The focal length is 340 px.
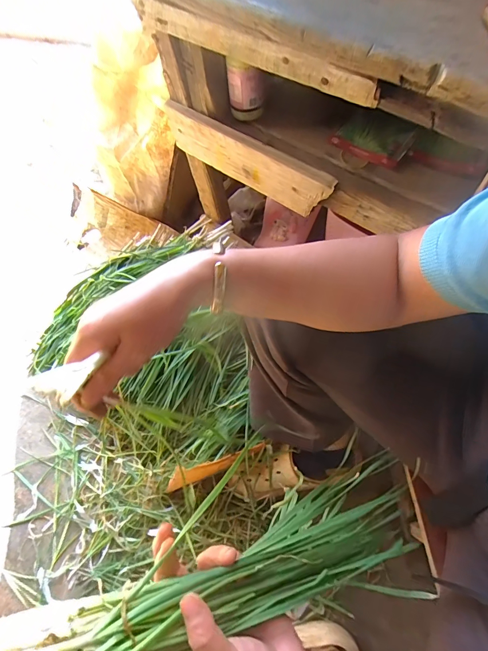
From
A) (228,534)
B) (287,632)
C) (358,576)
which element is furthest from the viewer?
(228,534)

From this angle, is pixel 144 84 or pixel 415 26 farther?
pixel 144 84

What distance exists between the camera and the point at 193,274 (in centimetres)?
27.3

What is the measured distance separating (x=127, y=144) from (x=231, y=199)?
0.963 feet

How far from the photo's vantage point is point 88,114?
106.0cm

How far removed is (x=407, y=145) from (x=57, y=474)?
942 millimetres

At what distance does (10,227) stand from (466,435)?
1.369 meters

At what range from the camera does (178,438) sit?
71.1 centimetres

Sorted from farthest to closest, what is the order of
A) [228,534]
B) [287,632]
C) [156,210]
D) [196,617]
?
[156,210] > [228,534] > [287,632] > [196,617]

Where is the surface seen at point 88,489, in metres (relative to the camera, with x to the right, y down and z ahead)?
(-0.340, 0.357, 0.753)

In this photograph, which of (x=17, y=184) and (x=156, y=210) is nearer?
(x=156, y=210)

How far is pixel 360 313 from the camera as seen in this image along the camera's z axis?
0.340m

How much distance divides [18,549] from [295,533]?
73.2 cm

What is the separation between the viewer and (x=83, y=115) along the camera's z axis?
1063 millimetres

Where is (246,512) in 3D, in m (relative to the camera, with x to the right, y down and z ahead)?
(0.004, 0.379, 0.699)

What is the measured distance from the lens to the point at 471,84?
0.968ft

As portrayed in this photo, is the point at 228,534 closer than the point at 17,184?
Yes

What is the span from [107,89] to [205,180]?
1.026 feet

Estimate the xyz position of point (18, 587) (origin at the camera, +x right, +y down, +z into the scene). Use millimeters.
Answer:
(-458, 532, 701)

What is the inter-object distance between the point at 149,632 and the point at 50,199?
1.261 m

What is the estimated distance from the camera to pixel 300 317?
1.114ft

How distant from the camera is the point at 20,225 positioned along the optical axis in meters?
1.167

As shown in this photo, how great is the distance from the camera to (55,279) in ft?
3.549
